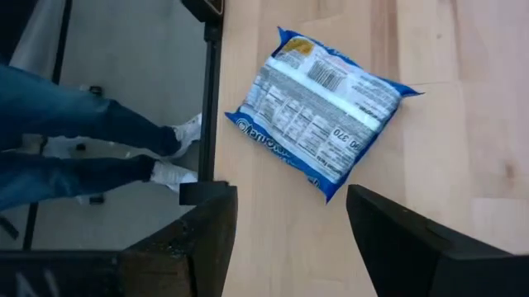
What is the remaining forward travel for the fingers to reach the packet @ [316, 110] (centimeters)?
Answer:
Estimated 13.6 cm.
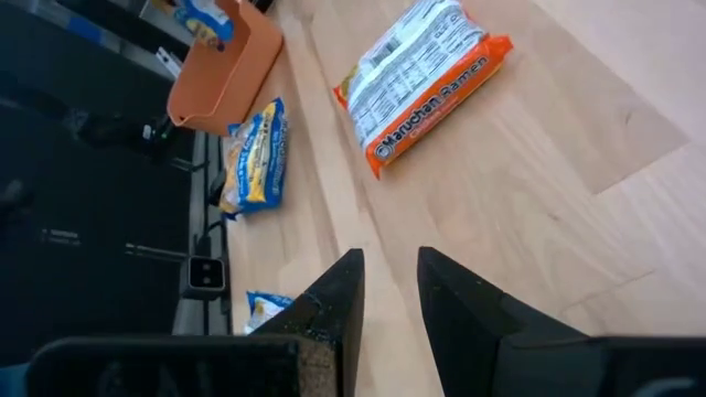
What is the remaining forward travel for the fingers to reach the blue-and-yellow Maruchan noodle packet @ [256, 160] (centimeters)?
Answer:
Estimated 31.7 cm.
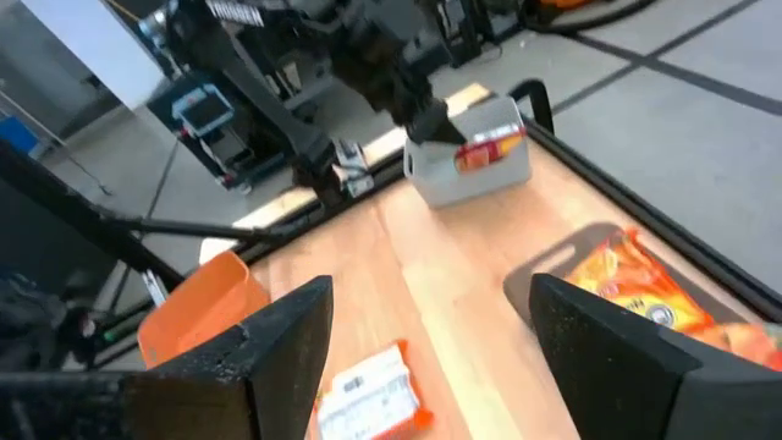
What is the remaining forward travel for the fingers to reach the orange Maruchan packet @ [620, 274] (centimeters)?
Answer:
Estimated 24.6 cm.
